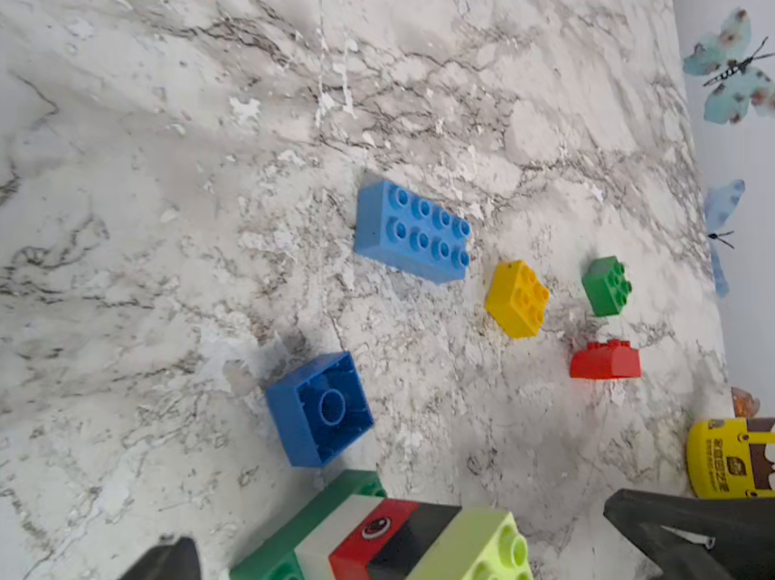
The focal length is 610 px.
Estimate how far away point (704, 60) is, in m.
0.84
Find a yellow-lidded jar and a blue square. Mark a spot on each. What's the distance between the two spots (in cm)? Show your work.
Yellow-lidded jar: pixel (751, 457), depth ≈ 52.0 cm
Blue square: pixel (317, 401), depth ≈ 23.8 cm
Difference across the image ≈ 34.5 cm
Depth difference = 52.0 - 23.8 = 28.2 cm
Distance = sqrt(difference across the image^2 + depth difference^2) = sqrt(34.5^2 + 28.2^2) = 44.6 cm
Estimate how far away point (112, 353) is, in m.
0.21
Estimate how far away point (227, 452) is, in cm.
23.1
